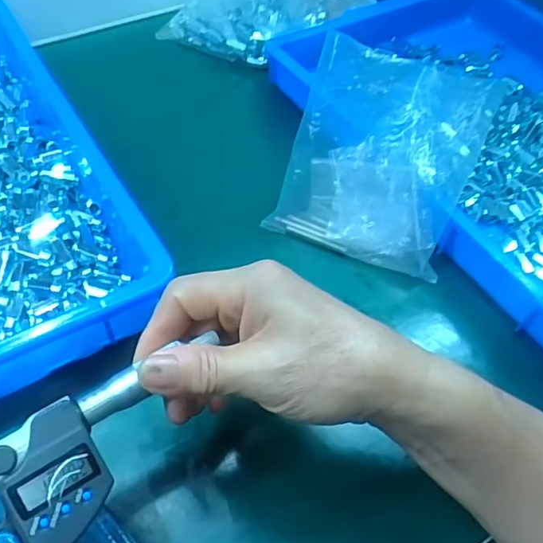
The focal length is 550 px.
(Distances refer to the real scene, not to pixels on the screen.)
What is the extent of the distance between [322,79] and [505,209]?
0.19 metres

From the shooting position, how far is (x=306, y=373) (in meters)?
0.24

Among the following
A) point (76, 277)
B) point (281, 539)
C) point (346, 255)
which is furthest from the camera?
point (346, 255)

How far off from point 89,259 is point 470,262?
0.28m

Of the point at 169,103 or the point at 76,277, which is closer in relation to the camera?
the point at 76,277

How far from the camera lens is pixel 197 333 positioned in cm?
28.7

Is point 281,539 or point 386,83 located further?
point 386,83

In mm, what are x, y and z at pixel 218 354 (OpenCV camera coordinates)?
(-25, 39, 255)

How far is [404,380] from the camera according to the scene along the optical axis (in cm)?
24.9

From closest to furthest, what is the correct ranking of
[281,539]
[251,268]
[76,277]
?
1. [251,268]
2. [281,539]
3. [76,277]

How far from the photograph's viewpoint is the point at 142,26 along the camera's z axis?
1.911 ft

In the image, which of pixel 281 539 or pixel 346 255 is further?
pixel 346 255

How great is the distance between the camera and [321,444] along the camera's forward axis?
34.2 centimetres

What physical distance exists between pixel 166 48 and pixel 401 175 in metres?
0.32

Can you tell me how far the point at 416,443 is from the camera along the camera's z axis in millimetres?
279

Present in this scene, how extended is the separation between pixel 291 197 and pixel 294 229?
0.03 m

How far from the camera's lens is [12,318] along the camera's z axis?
352mm

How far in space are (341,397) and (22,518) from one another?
143 millimetres

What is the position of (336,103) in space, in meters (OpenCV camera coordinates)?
(0.047, -0.120, 0.400)

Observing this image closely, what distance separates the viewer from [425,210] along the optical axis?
1.330ft

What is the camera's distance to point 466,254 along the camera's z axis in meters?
0.41

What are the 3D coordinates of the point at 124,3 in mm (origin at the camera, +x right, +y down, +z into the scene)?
(-156, -284, 588)

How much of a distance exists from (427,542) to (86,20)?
0.57m
